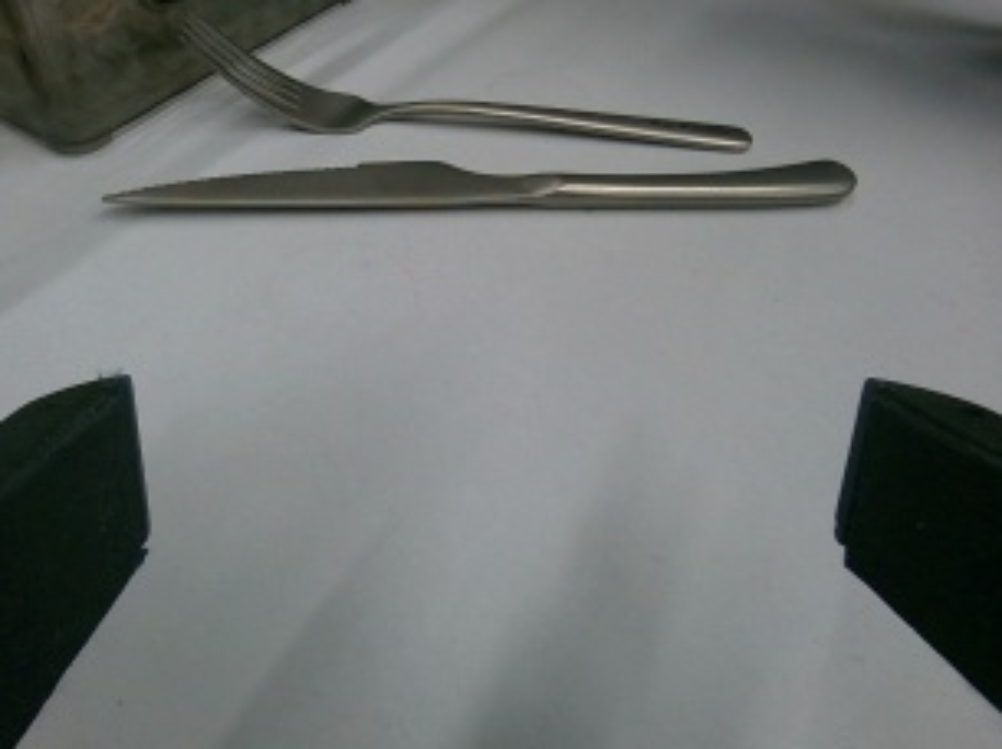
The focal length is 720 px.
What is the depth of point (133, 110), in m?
0.217
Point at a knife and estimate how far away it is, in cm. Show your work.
Pixel: (372, 185)
Edges: (162, 185), (852, 185)
Size in the image = 852 − 162 = 690 px
True size ≈ 21.8 cm
Depth = focal length × true size ÷ size in the image = 720 × 21.8 ÷ 690 = 22.7 cm
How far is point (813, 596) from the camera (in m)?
0.150
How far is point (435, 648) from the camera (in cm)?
13.4
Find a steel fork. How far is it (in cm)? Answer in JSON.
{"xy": [326, 113], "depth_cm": 23.4}
